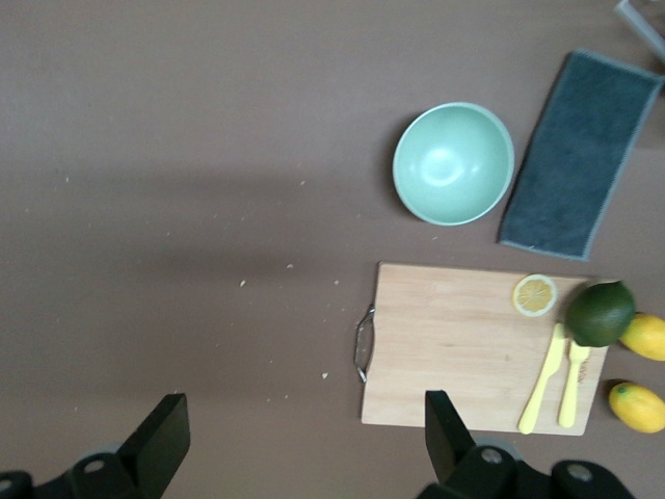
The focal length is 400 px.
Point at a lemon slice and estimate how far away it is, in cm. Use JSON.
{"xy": [534, 295], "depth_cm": 52.7}
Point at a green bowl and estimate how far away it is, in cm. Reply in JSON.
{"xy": [453, 166], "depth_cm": 48.3}
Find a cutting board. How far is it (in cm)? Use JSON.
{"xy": [451, 333], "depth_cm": 53.9}
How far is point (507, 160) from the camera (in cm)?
44.8
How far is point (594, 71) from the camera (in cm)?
46.4
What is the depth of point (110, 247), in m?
0.509
